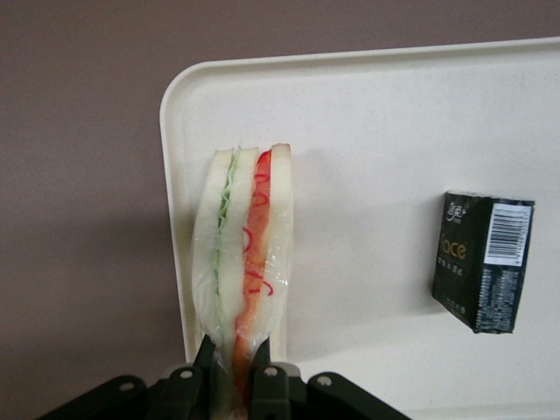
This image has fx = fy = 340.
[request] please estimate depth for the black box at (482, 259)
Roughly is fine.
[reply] 18 cm
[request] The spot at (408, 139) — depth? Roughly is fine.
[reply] 22 cm
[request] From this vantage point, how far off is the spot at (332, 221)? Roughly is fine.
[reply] 23 cm
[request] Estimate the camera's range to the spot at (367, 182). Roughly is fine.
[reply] 23 cm
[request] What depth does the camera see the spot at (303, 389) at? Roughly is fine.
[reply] 10 cm
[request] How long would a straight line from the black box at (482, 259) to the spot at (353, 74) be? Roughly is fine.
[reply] 14 cm
